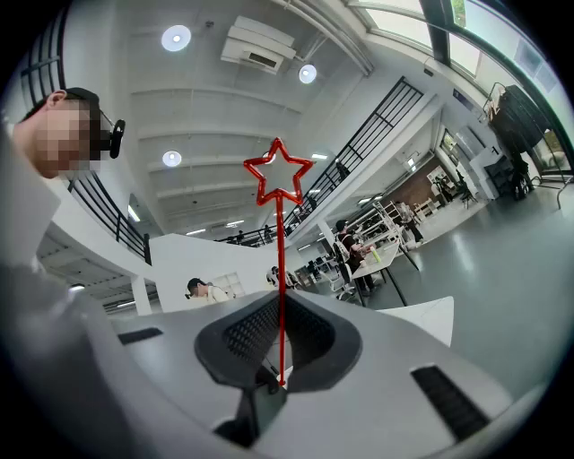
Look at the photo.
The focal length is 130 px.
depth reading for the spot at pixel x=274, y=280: 4.09 m.
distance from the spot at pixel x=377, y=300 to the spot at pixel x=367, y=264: 0.82 m.
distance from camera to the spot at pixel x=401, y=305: 1.44 m.
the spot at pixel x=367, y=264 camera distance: 1.93 m.
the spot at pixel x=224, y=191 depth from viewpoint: 6.22 m.
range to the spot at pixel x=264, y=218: 8.91 m.
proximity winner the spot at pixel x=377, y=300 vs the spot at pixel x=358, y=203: The spot at pixel x=377, y=300.
